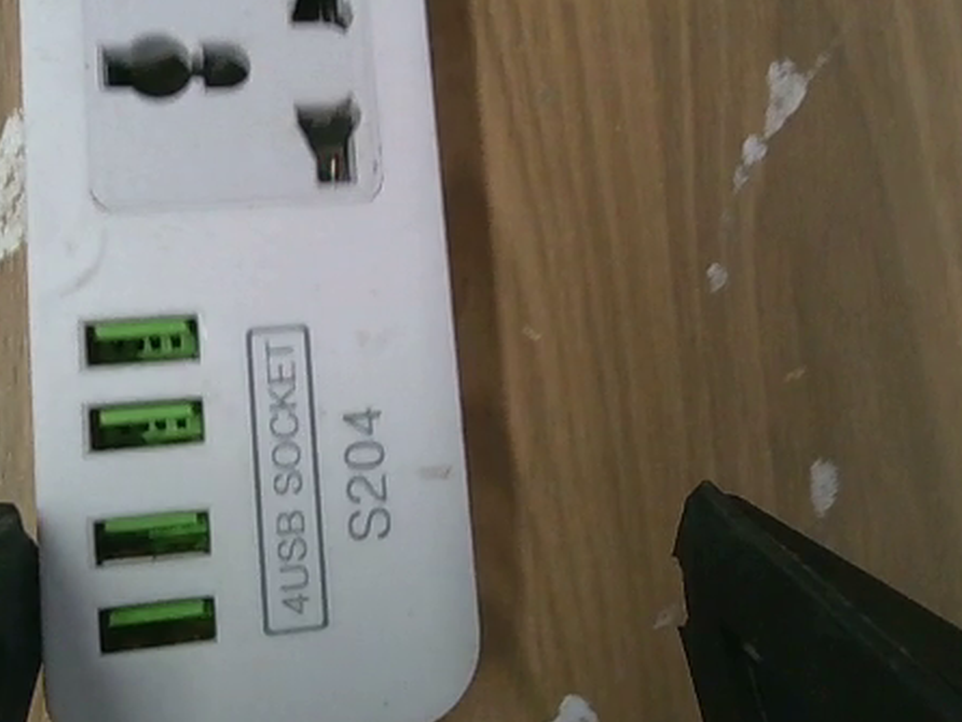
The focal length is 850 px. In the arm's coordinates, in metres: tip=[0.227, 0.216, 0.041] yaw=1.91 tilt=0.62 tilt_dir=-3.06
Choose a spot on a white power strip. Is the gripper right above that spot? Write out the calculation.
White power strip: at (240, 274)
Where the gripper would land: (361, 545)
Offset right in the picture ≈ -0.013 m
Offset up in the picture ≈ 0.031 m
Picture right, in the arm's axes = (cos(yaw), sin(yaw)) = (cos(1.91), sin(1.91)) = (-0.333, 0.943)
Picture up, in the arm's axes = (-sin(yaw), cos(yaw)) = (-0.943, -0.333)
Move = offset right · picture right + offset up · picture up = -0.013 · (-0.333, 0.943) + 0.031 · (-0.943, -0.333) = (-0.025, -0.023) m
New position = tip + move = (0.227, 0.216) + (-0.025, -0.023) = (0.202, 0.193) m
Distance to move = √((-0.025)² + (-0.023)²) = 0.034 m
Lined up (within 0.02 m)? 0.034 ≥ 0.02, so no
